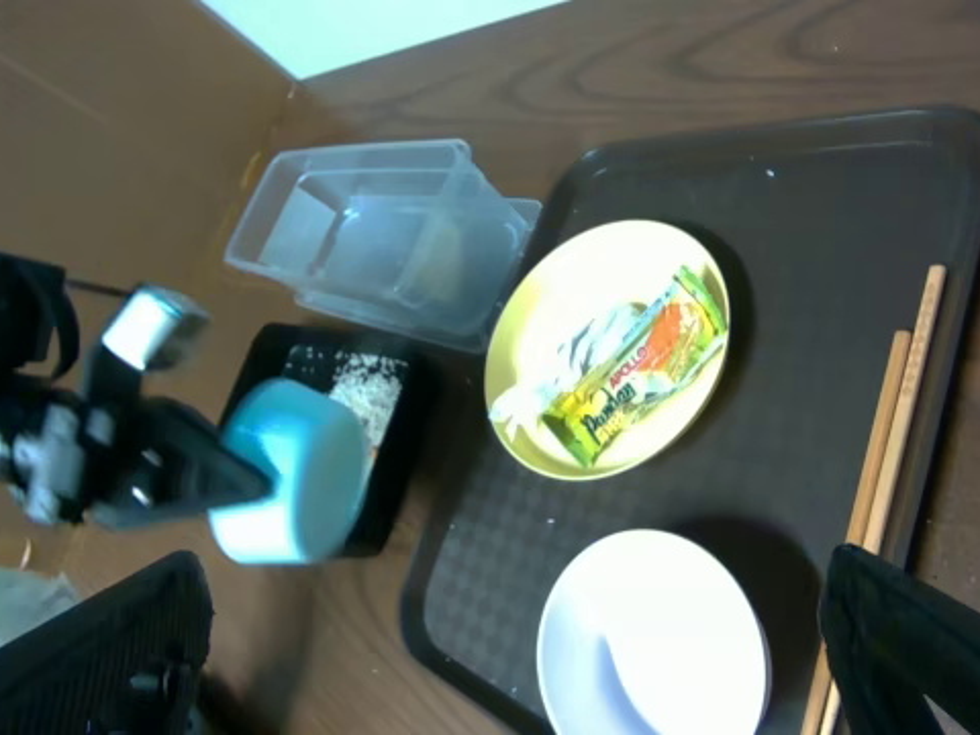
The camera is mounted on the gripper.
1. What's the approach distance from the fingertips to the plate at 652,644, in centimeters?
About 18.8 cm, forward only.
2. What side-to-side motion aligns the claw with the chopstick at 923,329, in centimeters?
Approximately 20.8 cm to the right.
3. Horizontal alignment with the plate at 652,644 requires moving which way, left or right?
Pretty sure it's right.
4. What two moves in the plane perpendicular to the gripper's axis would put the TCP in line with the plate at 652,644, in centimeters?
Move 7.9 cm to the right and 21.2 cm down.
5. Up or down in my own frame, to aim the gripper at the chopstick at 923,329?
Move the gripper down.
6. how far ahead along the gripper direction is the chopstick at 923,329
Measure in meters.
Around 0.235 m to go.
